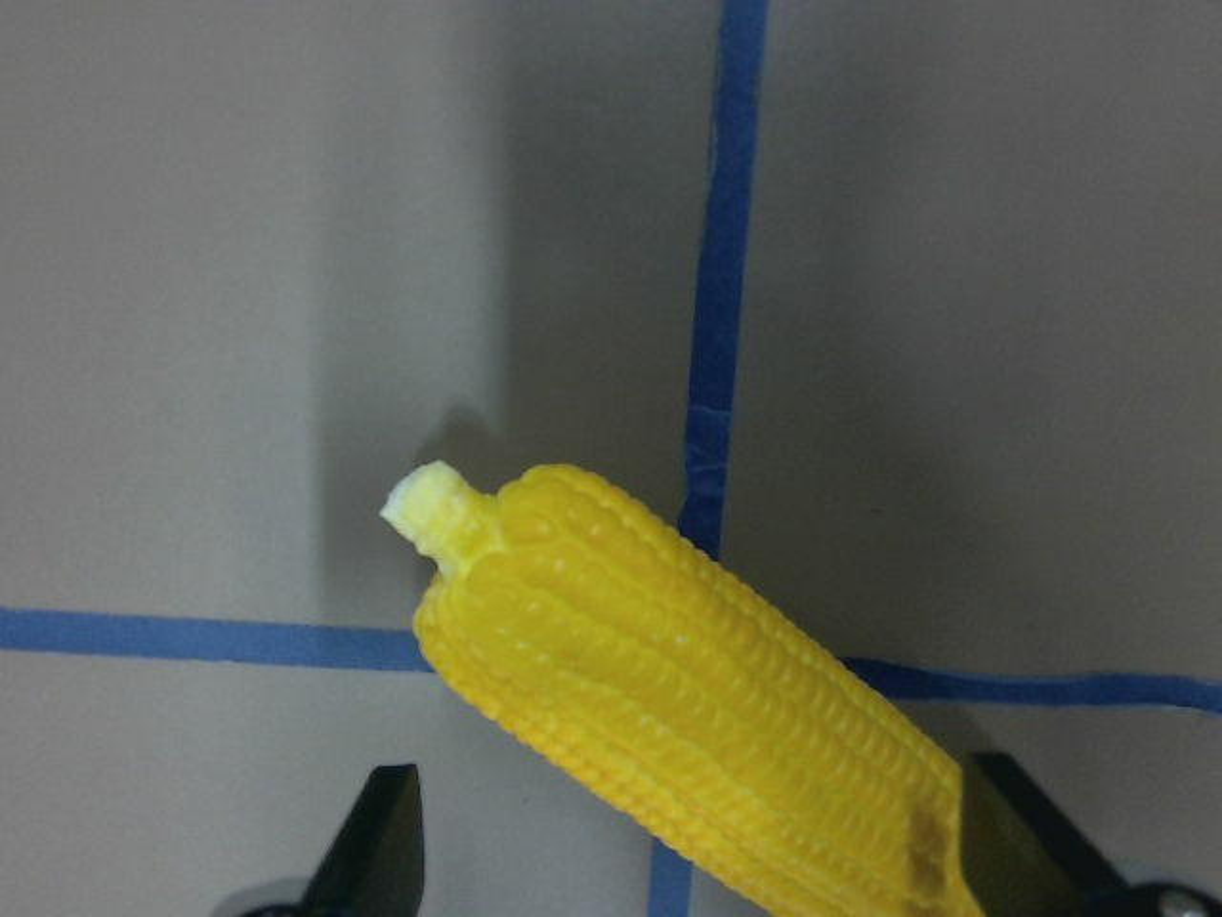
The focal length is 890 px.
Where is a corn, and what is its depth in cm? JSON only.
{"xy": [688, 688], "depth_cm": 16.5}
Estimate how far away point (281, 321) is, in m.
0.197
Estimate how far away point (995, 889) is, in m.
0.133
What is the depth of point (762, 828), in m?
0.168
